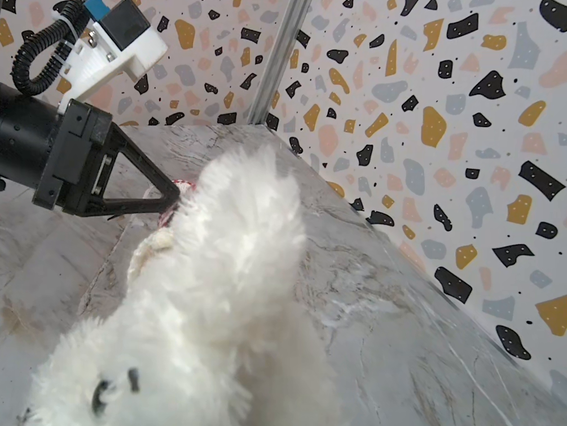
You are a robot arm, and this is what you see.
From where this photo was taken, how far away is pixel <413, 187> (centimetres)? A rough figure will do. 75 cm
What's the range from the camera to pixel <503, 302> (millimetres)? 676 mm
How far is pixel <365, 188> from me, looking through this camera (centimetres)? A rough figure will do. 81 cm
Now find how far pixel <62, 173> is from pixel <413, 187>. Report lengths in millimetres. 643 mm
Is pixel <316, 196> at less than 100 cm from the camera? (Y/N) Y
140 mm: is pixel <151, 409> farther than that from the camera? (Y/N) N
